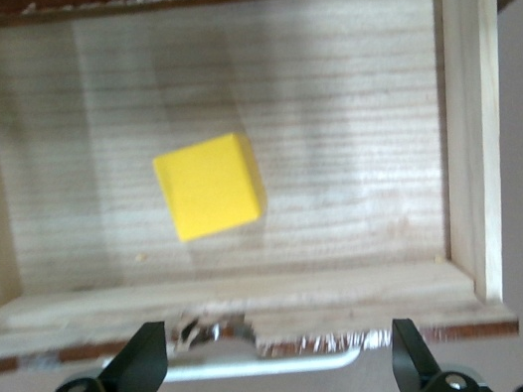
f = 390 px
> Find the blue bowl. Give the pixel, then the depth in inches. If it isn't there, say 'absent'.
absent
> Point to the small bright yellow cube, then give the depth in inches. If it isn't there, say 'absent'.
(207, 187), 8 in
